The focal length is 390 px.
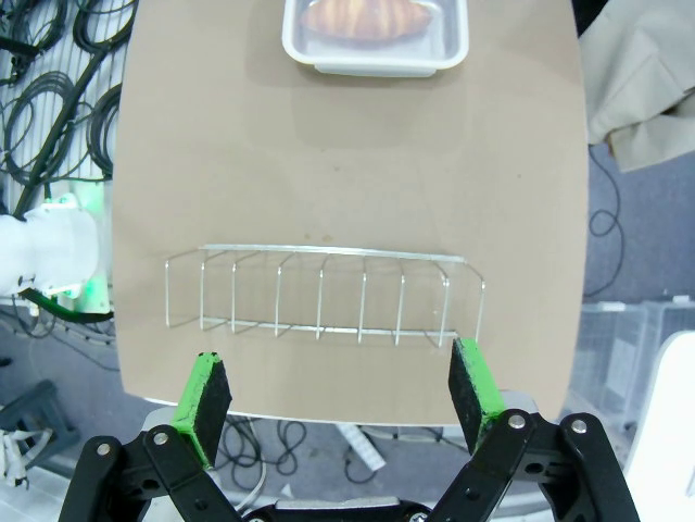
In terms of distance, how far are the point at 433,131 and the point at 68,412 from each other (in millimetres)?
2051

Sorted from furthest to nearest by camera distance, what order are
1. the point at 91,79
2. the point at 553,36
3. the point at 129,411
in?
the point at 129,411 → the point at 91,79 → the point at 553,36

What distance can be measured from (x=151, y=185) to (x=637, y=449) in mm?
815

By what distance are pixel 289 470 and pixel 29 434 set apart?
1.266 m

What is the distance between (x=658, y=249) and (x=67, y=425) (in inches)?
113.27

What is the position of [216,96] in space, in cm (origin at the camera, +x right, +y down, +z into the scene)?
(-16.6, -21.0, 43.3)

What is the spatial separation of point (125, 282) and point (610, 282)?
157.0 centimetres

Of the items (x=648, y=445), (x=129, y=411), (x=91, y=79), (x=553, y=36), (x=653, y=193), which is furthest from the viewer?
(x=129, y=411)

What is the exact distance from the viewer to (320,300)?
1.466 feet

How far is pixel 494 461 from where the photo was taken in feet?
0.259

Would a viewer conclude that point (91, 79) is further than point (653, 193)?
No

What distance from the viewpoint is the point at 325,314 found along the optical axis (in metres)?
0.450

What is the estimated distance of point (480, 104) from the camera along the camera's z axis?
0.420 m

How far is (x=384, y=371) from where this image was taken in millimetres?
452

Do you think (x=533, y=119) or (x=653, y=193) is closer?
(x=533, y=119)

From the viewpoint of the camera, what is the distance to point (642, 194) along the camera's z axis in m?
1.280

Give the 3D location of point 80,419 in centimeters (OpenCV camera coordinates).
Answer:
(-132.9, 74.2, 151.2)

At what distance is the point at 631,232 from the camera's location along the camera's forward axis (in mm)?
1300

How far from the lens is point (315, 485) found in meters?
1.498

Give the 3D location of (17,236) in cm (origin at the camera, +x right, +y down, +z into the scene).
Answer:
(-49.0, -4.6, 42.9)

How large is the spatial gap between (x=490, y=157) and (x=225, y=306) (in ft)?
1.173

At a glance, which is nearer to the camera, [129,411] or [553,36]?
[553,36]

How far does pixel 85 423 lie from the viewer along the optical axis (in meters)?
1.512
